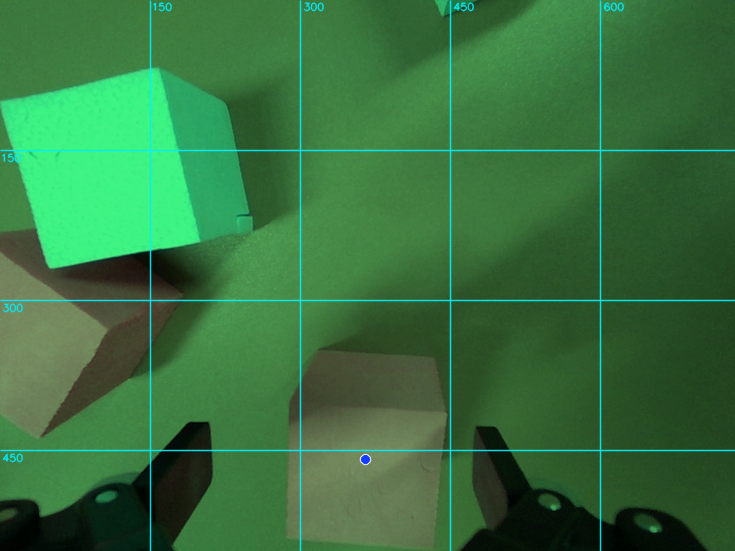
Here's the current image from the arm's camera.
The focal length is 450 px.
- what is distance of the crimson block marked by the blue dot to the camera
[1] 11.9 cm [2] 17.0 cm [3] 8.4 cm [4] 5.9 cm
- [2] 17.0 cm
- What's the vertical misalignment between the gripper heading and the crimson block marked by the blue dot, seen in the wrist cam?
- down: 0.7 cm
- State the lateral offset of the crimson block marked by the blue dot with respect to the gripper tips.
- right: 0.8 cm
